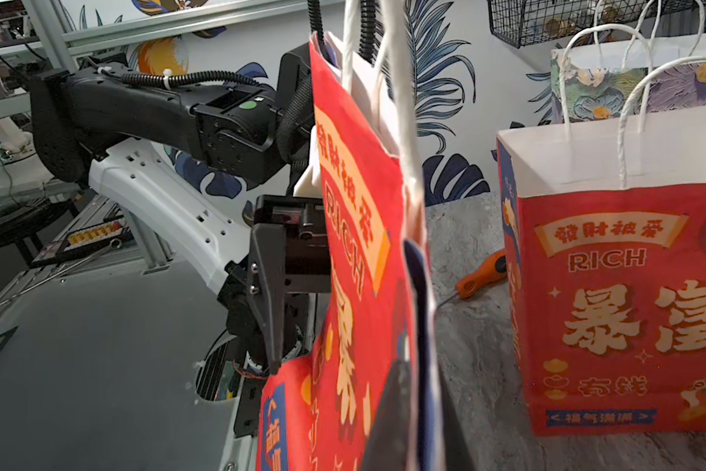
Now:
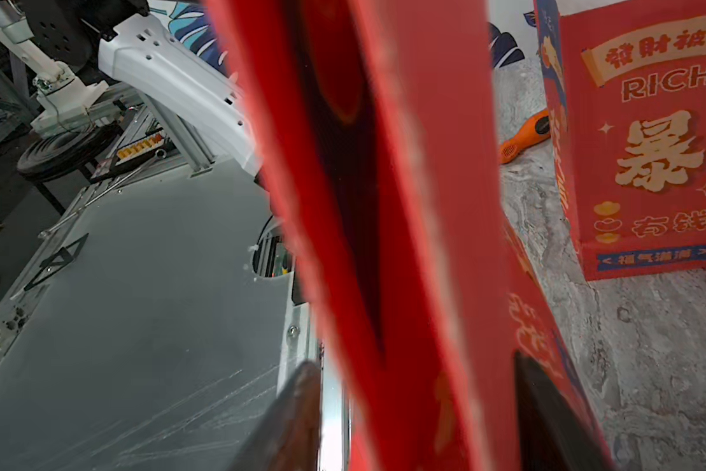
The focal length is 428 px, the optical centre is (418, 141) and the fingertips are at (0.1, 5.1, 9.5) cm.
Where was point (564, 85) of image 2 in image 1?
[520, 248]
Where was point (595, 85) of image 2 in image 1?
[546, 255]
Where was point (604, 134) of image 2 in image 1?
[553, 297]
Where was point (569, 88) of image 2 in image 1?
[524, 253]
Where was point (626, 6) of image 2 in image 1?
[571, 196]
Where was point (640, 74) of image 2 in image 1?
[584, 251]
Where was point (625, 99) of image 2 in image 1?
[571, 269]
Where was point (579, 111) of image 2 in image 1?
[531, 275]
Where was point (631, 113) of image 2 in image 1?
[576, 282]
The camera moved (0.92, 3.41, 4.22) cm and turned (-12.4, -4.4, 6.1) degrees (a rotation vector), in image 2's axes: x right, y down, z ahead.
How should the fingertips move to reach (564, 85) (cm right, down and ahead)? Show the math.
Match in image 1: (520, 248)
Lens distortion: small, but non-square pixels can throw off triangulation
Estimated depth ≈ 29.8 cm
Right of the camera ≈ 10.2 cm
Down from the camera ≈ -3.6 cm
From the fingertips = (right, down, depth) − fingertips = (10.2, -3.6, 29.8) − (0.1, 5.1, 9.5) = (10.1, -8.7, 20.3) cm
If I closed now, would that point be between the fingertips? no
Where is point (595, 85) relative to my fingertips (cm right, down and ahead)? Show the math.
Match in image 1: (546, 255)
Lens distortion: small, but non-square pixels can throw off triangulation
Estimated depth ≈ 29.3 cm
Right of the camera ≈ 12.2 cm
Down from the camera ≈ -3.6 cm
From the fingertips = (right, down, depth) − fingertips = (12.2, -3.6, 29.3) − (0.1, 5.1, 9.5) = (12.1, -8.7, 19.8) cm
If I closed now, would that point be between the fingertips? no
